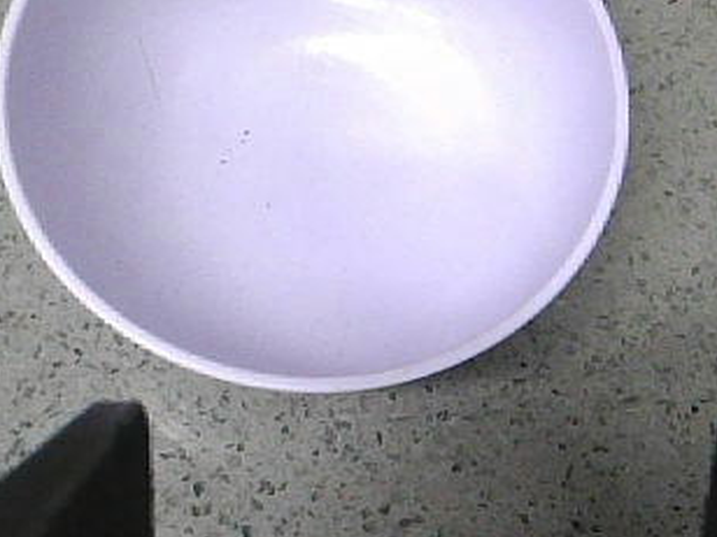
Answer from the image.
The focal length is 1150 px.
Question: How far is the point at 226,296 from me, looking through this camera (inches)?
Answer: 10.5

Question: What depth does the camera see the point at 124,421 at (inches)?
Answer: 4.4

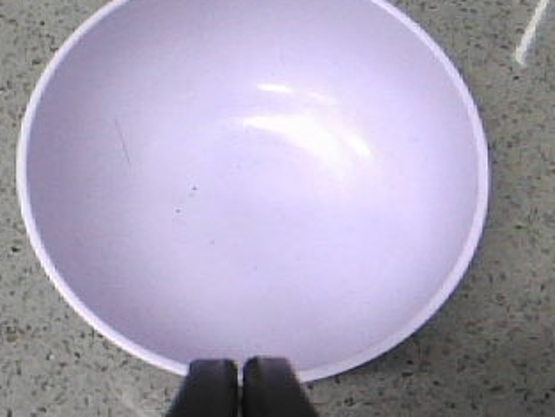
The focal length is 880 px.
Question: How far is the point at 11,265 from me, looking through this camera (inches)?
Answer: 11.5

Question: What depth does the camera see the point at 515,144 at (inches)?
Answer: 12.8

